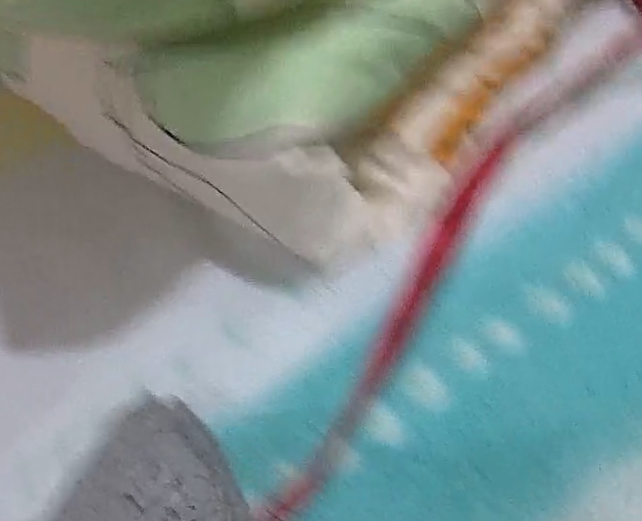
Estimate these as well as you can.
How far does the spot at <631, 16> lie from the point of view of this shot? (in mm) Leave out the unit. 295
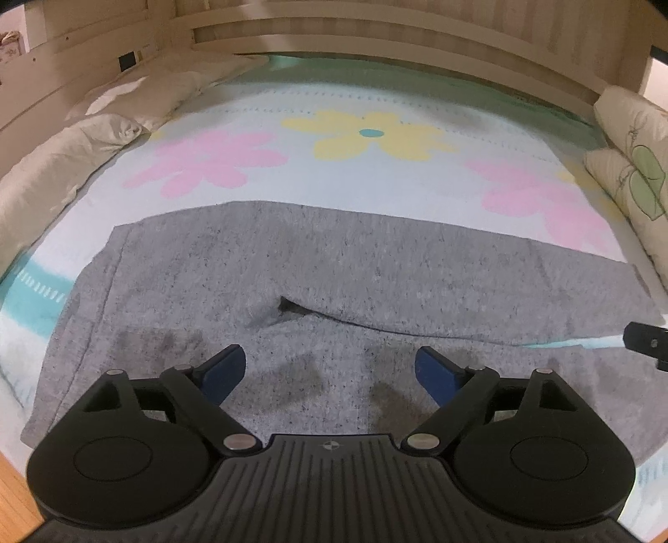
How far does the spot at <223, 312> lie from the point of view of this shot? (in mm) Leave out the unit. 272
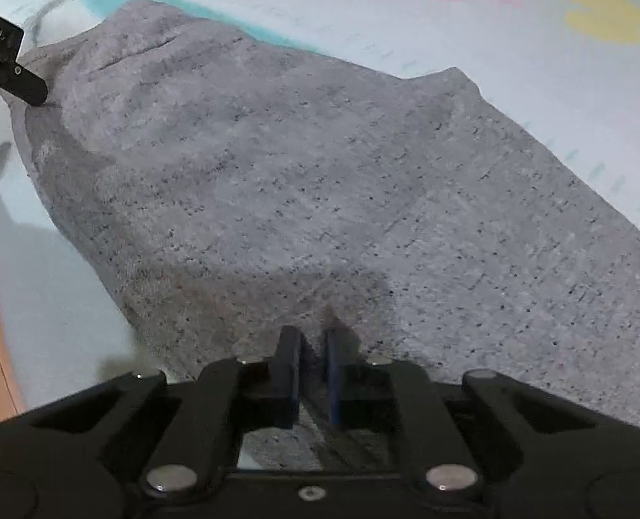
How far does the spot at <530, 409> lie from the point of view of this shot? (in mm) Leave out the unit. 79
